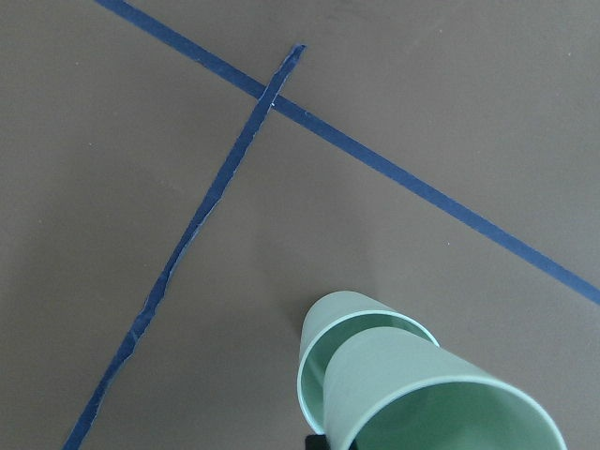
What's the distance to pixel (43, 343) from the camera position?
Pixel (43, 343) sits about 280 mm away.
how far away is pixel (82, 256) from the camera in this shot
277 mm from the camera.
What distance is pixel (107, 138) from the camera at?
Looks like 272 mm.
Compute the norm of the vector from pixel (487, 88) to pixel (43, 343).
They're about 335 mm apart.
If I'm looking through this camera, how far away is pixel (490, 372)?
Estimated at 311 mm.
